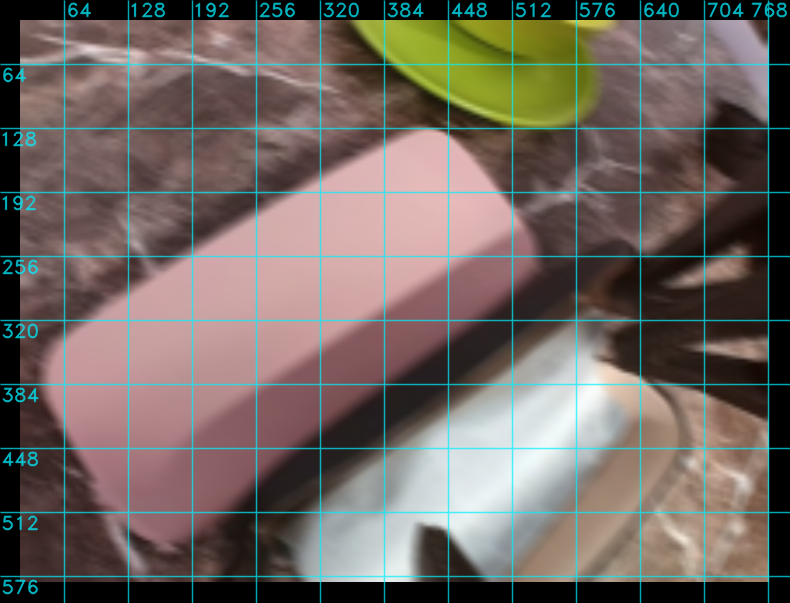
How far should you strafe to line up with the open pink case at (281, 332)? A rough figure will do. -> Close to 2 centimeters left.
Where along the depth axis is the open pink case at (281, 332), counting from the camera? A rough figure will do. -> 13 centimeters.
